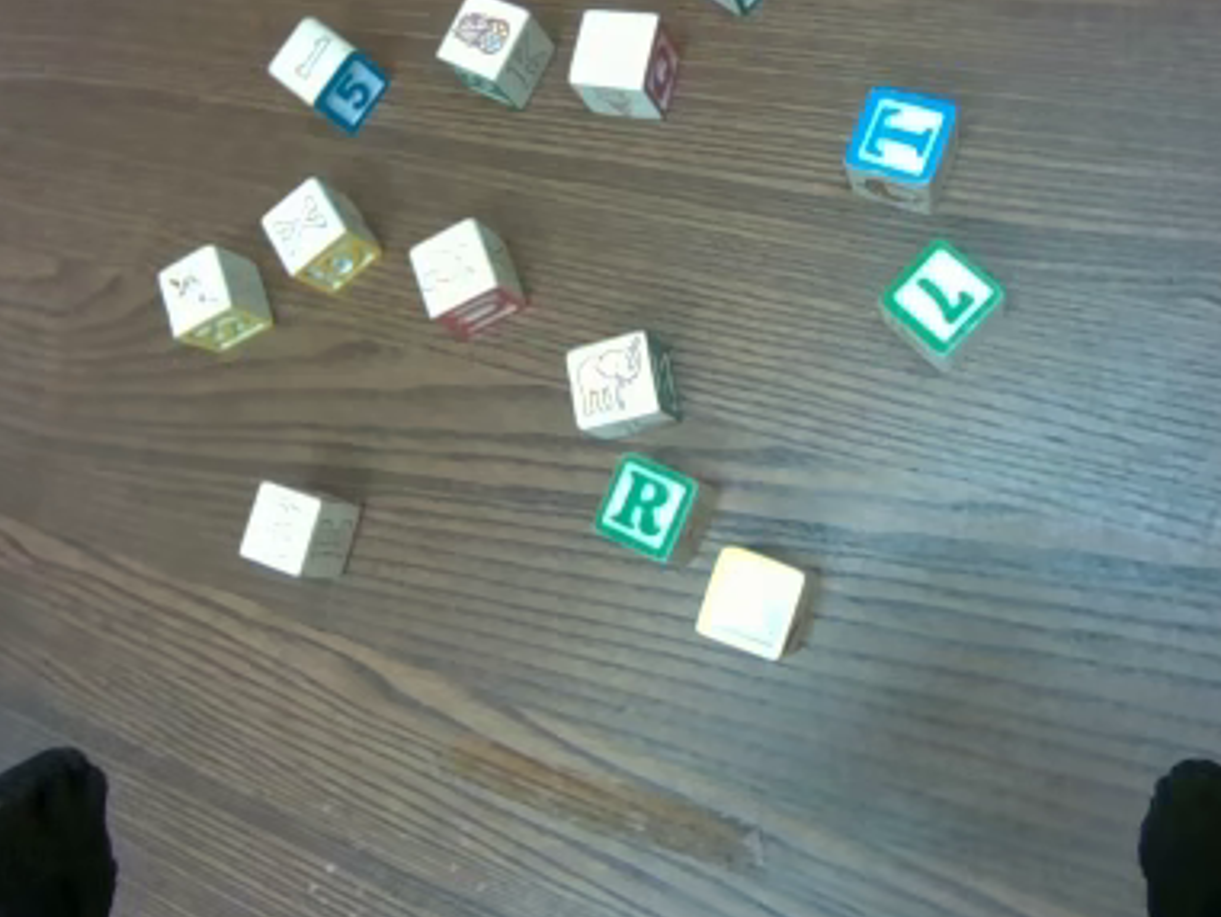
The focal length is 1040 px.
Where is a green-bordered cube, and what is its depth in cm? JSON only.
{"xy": [940, 299], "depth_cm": 33.7}
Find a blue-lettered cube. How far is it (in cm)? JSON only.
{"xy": [898, 149], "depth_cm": 34.8}
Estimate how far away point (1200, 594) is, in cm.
32.8
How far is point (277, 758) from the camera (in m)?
0.418
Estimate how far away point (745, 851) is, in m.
0.358
